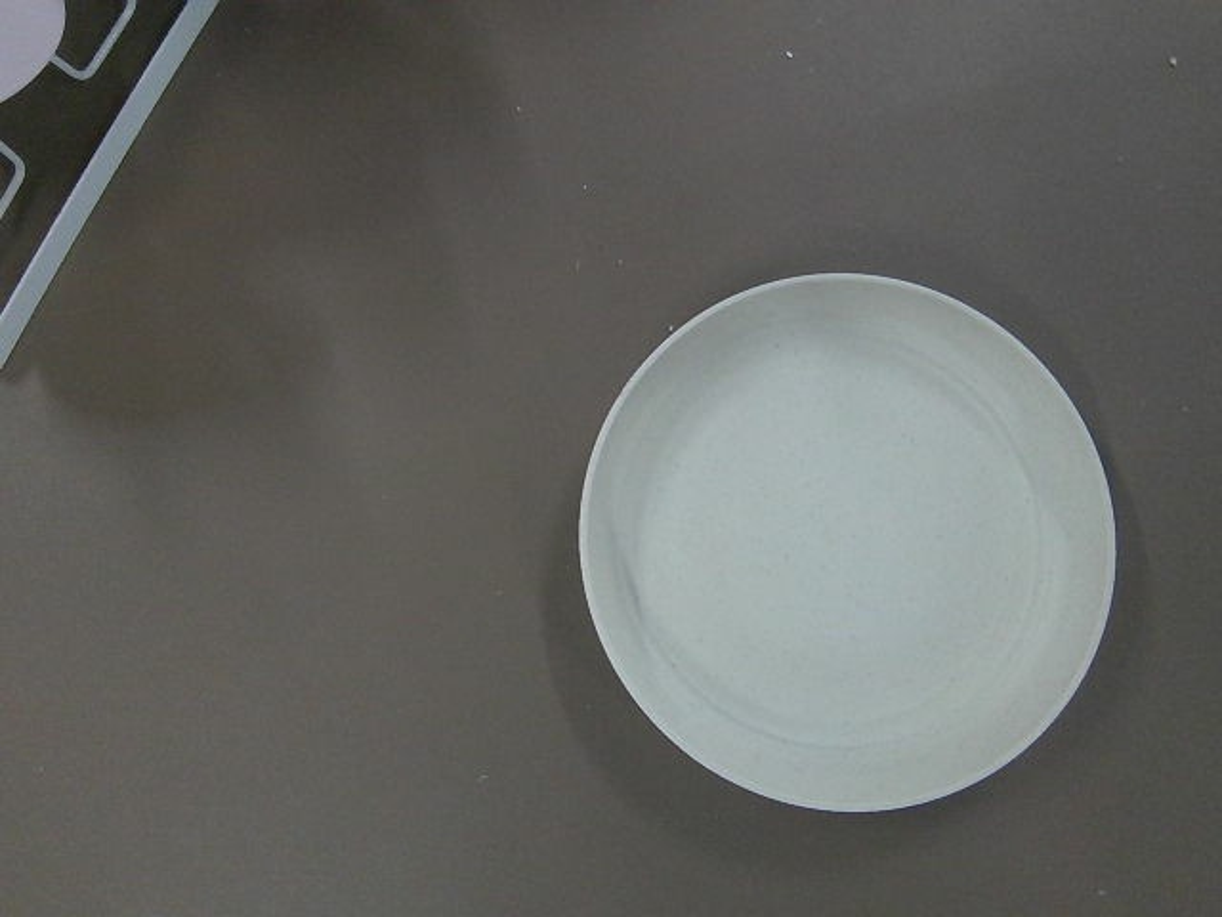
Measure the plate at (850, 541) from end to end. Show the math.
True span ≈ 20.7 cm
Endpoints: (579, 542), (1116, 542)
Apparent span = 1116 − 579 = 537 px
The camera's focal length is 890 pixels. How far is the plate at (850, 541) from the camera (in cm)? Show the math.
Depth = focal length × true span ÷ apparent span = 890 × 20.7 ÷ 537 = 34.3 cm
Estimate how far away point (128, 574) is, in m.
0.358
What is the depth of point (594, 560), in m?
0.339
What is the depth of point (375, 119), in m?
0.384
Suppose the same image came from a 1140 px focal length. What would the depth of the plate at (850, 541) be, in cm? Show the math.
Depth = focal length × true span ÷ apparent span = 1140 × 20.7 ÷ 537 = 43.9 cm
